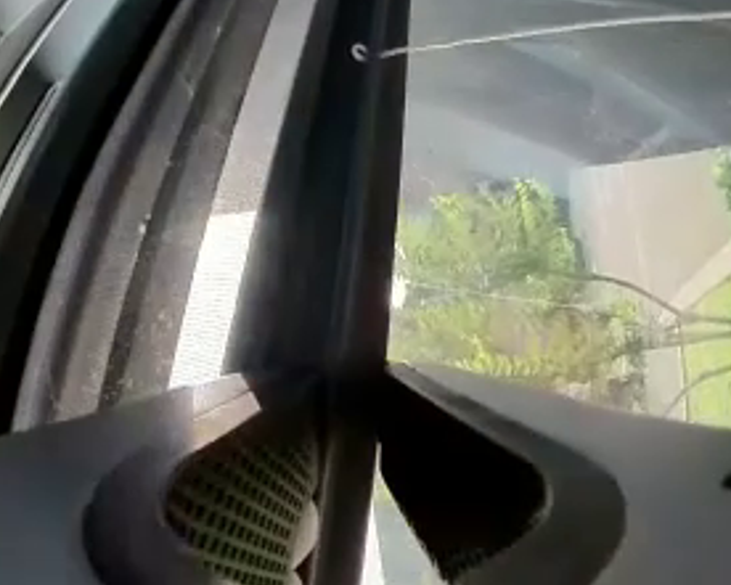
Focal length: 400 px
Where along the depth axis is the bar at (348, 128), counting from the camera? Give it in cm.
around 12.4 centimetres

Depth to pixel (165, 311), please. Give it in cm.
around 26.1 centimetres

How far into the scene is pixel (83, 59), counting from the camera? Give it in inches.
around 8.7 inches

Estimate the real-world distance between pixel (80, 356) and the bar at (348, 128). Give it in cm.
around 20.4 centimetres

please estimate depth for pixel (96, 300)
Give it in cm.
around 21.7 centimetres

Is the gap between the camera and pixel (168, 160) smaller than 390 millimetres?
yes

